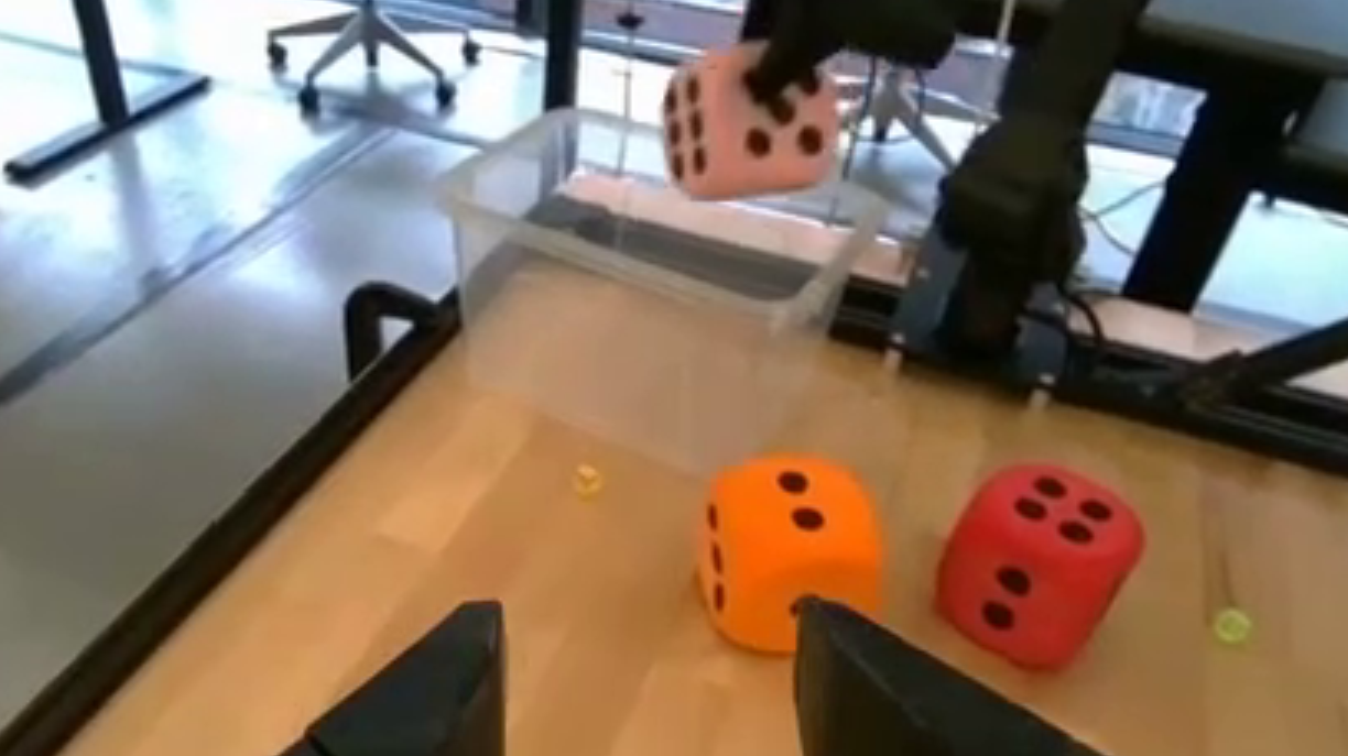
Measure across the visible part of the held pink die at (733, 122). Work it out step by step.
True size ≈ 9.8 cm
Edge pixels: (662, 122), (840, 122)
Size in pixels = 840 − 662 = 178 px
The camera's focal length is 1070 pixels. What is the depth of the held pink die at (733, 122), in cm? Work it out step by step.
Depth = focal length × true size ÷ size in pixels = 1070 × 9.8 ÷ 178 = 58.9 cm
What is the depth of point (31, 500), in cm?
191.6
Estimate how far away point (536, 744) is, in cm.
52.6
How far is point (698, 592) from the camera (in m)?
0.61
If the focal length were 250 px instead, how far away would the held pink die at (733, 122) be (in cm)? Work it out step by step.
Depth = focal length × true size ÷ size in pixels = 250 × 9.8 ÷ 178 = 13.8 cm
